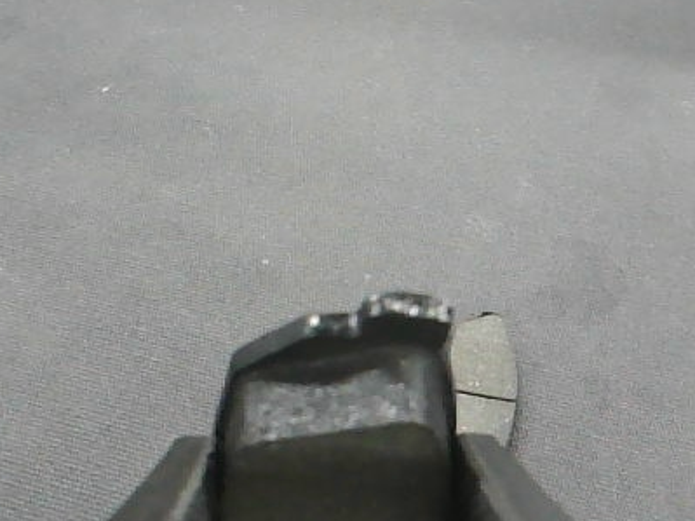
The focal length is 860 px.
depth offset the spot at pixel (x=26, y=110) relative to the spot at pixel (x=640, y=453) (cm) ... 14.2
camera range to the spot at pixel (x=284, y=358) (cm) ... 11.1
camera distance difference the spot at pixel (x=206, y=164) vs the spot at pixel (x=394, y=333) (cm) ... 40.2
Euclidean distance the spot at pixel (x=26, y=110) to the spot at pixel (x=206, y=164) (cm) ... 12.4
